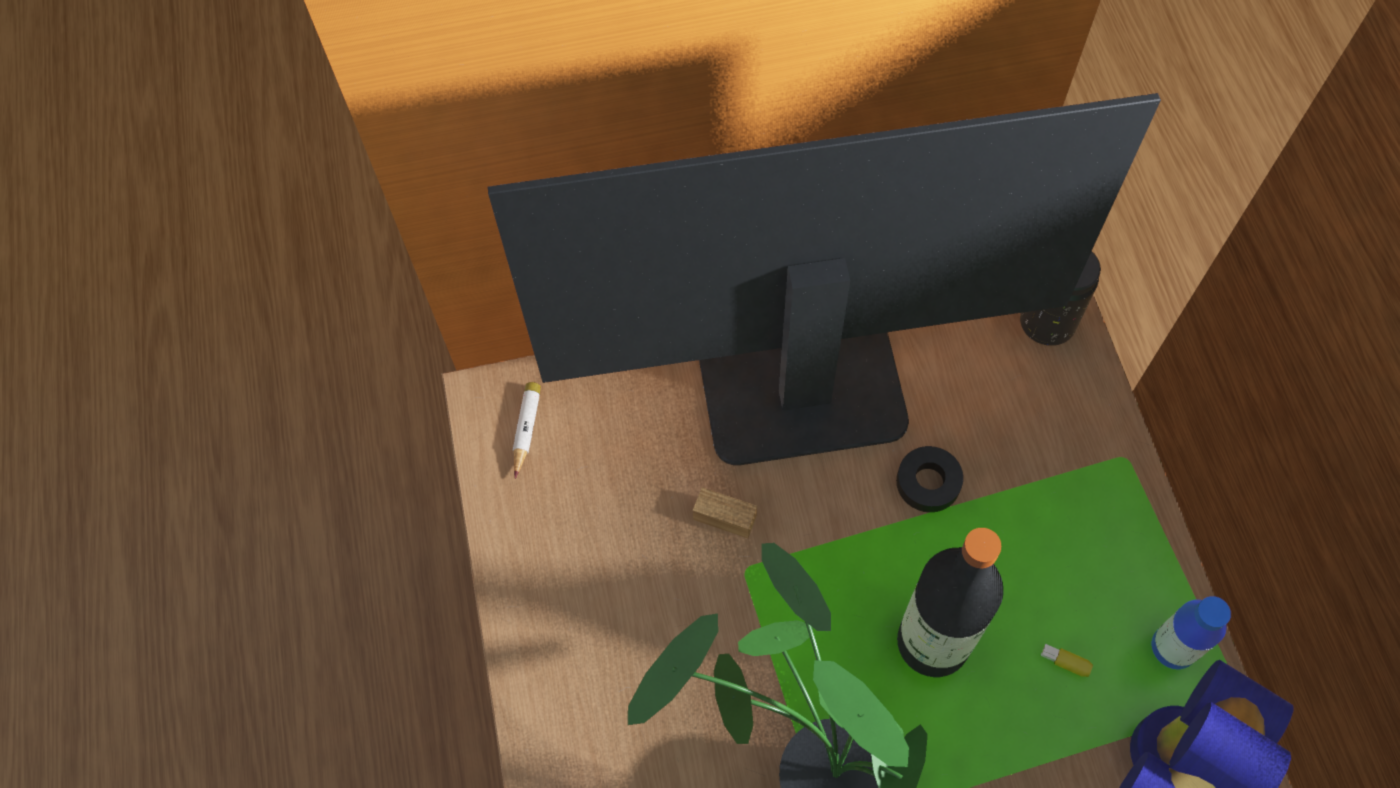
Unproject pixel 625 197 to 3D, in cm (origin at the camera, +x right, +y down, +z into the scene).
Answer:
(-6.3, -16.5, 112.3)

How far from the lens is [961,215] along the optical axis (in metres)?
1.23

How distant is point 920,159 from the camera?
1139mm

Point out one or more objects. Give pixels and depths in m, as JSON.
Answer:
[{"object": "marker", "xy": [525, 424], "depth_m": 1.485}, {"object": "block", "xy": [724, 512], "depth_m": 1.422}]

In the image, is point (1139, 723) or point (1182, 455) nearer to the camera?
point (1139, 723)

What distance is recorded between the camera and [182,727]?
2.28 meters

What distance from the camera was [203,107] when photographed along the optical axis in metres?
2.85

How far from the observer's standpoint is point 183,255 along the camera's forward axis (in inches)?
105.96

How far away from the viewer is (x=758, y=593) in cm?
141.2

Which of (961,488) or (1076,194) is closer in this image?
(1076,194)

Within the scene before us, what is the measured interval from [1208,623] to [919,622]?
27.3 centimetres

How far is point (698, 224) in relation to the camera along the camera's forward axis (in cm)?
117.7

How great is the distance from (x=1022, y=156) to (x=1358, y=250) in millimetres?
492

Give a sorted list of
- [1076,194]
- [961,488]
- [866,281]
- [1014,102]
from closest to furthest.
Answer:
[1076,194], [866,281], [961,488], [1014,102]

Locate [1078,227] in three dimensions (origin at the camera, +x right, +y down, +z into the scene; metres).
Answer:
(0.364, -0.160, 1.284)

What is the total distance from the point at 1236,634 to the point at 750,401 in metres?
0.88

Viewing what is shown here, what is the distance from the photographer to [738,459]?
147.0cm

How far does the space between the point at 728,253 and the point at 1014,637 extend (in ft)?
1.68
